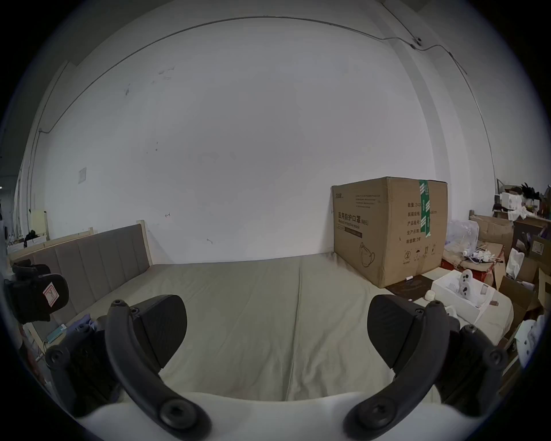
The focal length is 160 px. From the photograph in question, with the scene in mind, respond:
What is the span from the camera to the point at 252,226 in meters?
1.14

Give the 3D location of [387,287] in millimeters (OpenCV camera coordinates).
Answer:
(514, 306, 597)

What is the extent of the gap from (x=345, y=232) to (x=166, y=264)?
4.455 feet

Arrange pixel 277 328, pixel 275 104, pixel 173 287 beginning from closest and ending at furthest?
pixel 277 328, pixel 173 287, pixel 275 104

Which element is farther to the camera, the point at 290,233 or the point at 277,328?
the point at 290,233

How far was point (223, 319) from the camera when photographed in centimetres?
51.2

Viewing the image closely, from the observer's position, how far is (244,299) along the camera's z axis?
0.65 meters

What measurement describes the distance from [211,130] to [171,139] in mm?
345

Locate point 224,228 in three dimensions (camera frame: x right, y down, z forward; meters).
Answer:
(-0.363, 0.058, 1.125)

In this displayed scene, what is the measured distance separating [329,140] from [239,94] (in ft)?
2.56

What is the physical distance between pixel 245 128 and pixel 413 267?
135.6 centimetres

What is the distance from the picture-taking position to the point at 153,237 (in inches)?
42.71

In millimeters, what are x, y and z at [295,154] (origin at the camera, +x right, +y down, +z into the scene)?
(142, -472, 1093)

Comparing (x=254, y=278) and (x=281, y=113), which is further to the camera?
(x=281, y=113)

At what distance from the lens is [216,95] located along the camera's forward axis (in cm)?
98.7

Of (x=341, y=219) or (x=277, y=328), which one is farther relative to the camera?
(x=341, y=219)

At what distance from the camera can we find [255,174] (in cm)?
109.6

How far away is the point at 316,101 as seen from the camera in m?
1.03

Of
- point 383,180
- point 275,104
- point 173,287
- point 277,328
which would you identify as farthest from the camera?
point 275,104

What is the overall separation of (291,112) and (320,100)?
283mm

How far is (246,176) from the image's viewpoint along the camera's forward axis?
1.09m

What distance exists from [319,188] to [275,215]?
0.38 meters

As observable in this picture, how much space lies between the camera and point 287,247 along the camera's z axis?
3.856 feet
